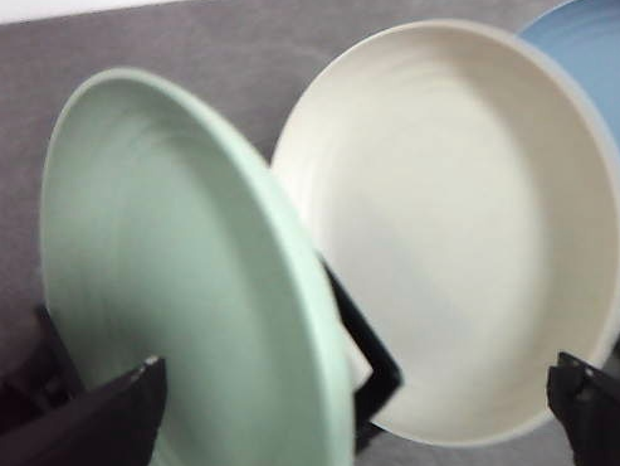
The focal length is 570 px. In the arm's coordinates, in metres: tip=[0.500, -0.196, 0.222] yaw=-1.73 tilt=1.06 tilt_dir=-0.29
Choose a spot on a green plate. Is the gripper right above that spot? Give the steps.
Green plate: pixel (180, 258)
Spot straight below the gripper: (341, 418)
Error right in the picture ≈ -0.056 m
Error up in the picture ≈ 0.071 m
Picture right, in the arm's axes = (cos(yaw), sin(yaw)) = (cos(-1.73), sin(-1.73)) = (-0.159, -0.987)
Picture up, in the arm's axes = (-sin(yaw), cos(yaw)) = (0.987, -0.159)
Move = error right * picture right + error up * picture up = -0.056 * (-0.159, -0.987) + 0.071 * (0.987, -0.159) = (0.079, 0.044) m
New position = tip + move = (0.500, -0.196) + (0.079, 0.044) = (0.579, -0.152) m
Distance to move = sqrt(0.079^2 + 0.044^2) = 0.090 m
Lined up (within 0.02 m)? 0.090 >= 0.02, so no
